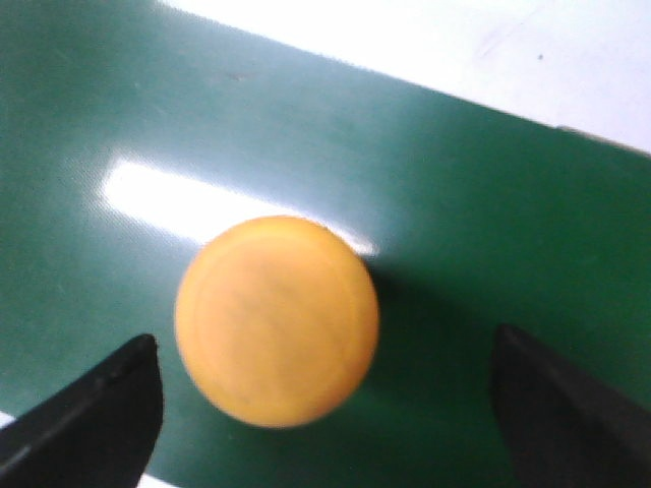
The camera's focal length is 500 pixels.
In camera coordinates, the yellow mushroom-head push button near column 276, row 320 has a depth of 0.104 m.
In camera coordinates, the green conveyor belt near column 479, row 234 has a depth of 0.161 m.
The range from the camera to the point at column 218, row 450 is 0.160 m.
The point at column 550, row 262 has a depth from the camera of 0.159 m.
